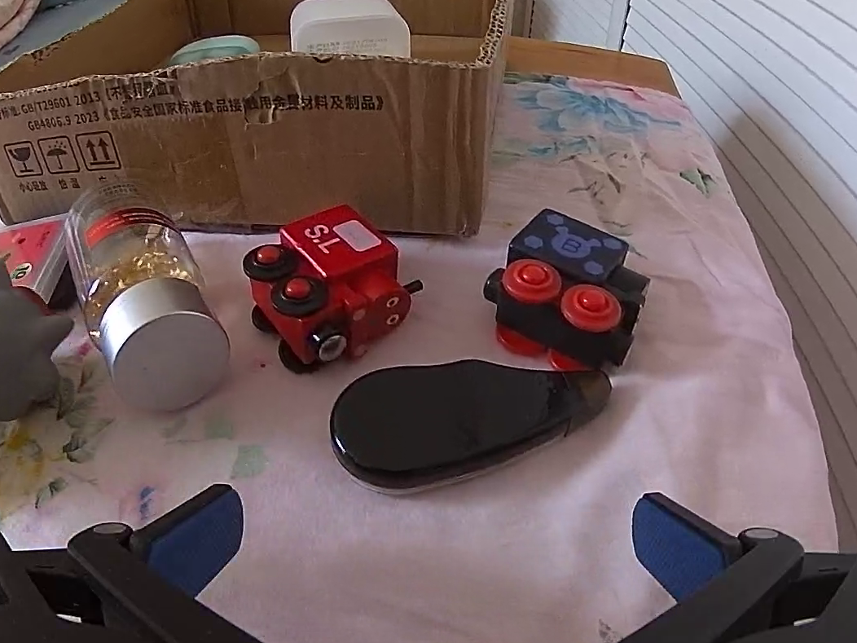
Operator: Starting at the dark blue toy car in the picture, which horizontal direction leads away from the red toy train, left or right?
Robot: right
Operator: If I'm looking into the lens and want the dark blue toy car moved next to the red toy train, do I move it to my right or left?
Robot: right
